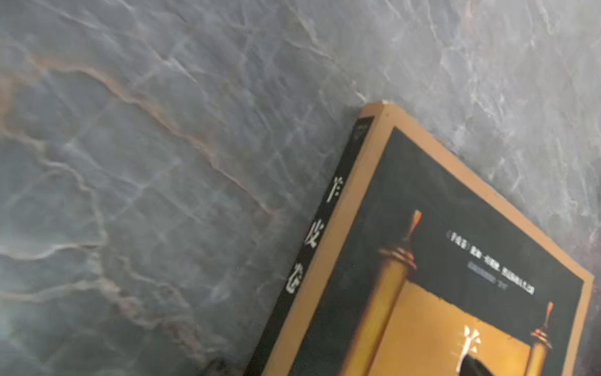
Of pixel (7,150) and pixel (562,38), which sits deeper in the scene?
Pixel (562,38)
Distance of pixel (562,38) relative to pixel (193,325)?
Approximately 208 millimeters
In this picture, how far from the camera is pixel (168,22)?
Approximately 90 millimeters
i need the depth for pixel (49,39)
Approximately 82 millimeters
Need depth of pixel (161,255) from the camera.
Approximately 93 millimeters
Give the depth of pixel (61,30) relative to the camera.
Approximately 83 millimeters
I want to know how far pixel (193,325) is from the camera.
Approximately 97 millimeters
